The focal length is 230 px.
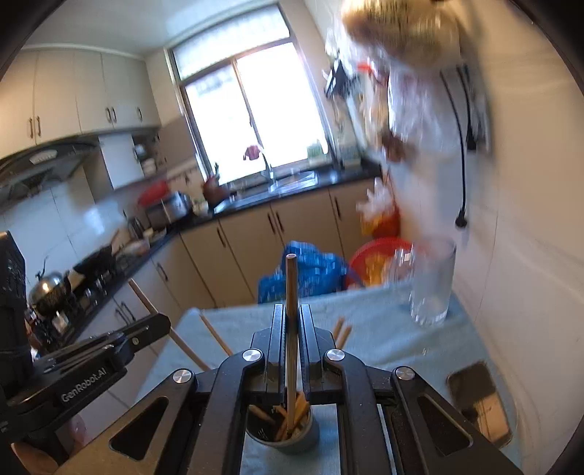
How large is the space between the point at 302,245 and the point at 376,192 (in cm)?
46.0

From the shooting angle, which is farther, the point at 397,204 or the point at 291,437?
the point at 397,204

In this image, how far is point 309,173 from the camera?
5.524ft

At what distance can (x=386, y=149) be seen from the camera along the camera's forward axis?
77.6cm

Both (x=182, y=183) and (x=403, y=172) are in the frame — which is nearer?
(x=403, y=172)

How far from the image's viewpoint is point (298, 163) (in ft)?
5.79

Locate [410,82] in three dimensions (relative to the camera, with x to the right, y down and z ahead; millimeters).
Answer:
(288, -398, 354)

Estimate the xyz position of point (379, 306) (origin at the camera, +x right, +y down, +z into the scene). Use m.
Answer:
(0.193, 0.114, 0.434)

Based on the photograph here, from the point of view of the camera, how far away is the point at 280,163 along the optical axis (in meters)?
1.81

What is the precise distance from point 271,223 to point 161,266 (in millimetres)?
763

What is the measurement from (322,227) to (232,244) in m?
0.62

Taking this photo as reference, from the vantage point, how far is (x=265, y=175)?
1719 mm

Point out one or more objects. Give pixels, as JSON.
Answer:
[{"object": "cup", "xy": [281, 436]}, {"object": "clear glass", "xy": [431, 285]}, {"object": "dark phone", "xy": [478, 398]}]

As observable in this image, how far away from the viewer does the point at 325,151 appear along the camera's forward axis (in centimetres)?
167.3

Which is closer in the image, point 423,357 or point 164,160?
point 423,357

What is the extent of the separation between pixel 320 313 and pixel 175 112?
2074 millimetres

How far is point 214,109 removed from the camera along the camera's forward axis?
1641 millimetres

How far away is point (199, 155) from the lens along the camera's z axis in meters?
1.79
